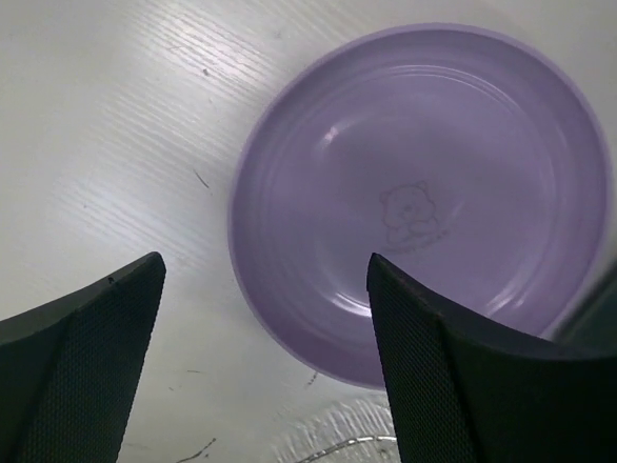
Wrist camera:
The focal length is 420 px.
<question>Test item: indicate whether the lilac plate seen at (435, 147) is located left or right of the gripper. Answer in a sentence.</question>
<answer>The lateral correction needed for the lilac plate is to the right.</answer>
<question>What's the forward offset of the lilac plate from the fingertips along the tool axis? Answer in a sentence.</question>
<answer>In the pointing direction, the distance still to close between the jaws and the lilac plate is 9.2 cm.</answer>
